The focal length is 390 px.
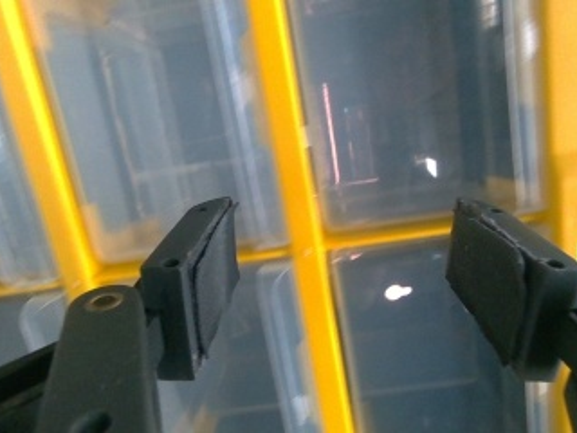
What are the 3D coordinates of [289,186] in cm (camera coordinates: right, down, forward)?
(0.1, -1.1, 14.7)

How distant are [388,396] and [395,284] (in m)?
0.05

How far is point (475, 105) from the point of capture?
0.466 ft

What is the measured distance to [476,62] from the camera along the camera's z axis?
0.14m

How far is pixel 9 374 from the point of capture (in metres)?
0.06

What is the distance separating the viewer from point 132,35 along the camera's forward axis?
0.15 meters

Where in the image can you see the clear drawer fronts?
[417, 109]

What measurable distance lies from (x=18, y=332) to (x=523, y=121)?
217 millimetres

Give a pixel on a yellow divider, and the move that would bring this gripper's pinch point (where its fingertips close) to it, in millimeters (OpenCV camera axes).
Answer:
(291, 136), offset (-14, -36, 32)

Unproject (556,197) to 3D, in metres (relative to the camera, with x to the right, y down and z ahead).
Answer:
(0.093, -0.007, 0.131)

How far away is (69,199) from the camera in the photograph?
15.5 centimetres

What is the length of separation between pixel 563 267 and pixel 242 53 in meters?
0.12

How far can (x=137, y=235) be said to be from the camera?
0.16m

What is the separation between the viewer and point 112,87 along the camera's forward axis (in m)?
0.15

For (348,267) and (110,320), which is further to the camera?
(348,267)

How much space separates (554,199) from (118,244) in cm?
16.6

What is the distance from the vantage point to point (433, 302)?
6.20 inches

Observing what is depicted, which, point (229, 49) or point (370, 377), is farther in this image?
point (370, 377)

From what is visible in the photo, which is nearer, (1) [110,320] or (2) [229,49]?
(1) [110,320]
